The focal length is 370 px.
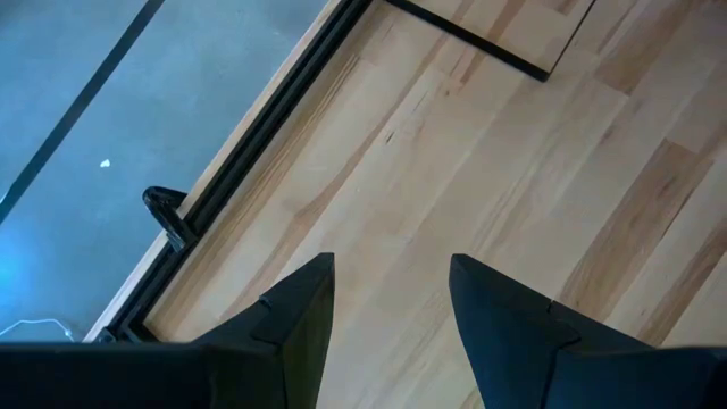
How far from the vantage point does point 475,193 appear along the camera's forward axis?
0.355 metres

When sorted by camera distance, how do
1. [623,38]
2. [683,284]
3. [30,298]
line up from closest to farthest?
[683,284] < [623,38] < [30,298]

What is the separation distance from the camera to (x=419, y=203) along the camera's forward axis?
14.28 inches

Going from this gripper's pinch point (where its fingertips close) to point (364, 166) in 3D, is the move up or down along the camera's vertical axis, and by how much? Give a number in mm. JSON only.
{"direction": "up", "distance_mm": 62}

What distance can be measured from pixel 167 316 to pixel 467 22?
17.54 inches

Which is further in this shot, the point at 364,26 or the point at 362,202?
the point at 364,26

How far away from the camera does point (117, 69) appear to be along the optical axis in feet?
5.185

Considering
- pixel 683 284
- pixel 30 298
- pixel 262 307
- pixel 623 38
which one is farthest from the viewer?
pixel 30 298

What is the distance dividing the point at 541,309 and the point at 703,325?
35.1 cm

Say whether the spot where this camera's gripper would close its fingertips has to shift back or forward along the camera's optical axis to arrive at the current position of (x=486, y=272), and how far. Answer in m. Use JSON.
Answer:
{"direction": "back", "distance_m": 0.018}

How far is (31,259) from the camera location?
150.9cm

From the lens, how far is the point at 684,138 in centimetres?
33.0

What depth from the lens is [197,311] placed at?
38.6cm

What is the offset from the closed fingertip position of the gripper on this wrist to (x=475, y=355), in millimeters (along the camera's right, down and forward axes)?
(16, 17, -21)

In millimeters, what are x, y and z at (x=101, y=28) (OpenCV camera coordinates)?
(-1190, -806, 1637)

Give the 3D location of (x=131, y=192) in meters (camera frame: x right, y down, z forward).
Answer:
(-0.946, -0.062, 1.469)

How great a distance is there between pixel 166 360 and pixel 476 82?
0.388 m

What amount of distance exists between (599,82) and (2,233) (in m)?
2.156

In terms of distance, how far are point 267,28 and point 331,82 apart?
127.5cm

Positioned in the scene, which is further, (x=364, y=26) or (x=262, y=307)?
(x=364, y=26)

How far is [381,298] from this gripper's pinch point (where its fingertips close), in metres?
0.255

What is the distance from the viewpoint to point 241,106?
1.437 meters

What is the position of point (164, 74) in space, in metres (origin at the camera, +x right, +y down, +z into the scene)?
(-0.849, -0.561, 1.533)

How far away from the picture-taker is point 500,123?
14.21 inches

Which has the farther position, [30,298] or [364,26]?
[30,298]

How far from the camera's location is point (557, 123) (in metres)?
0.351

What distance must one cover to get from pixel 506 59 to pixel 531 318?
0.363m
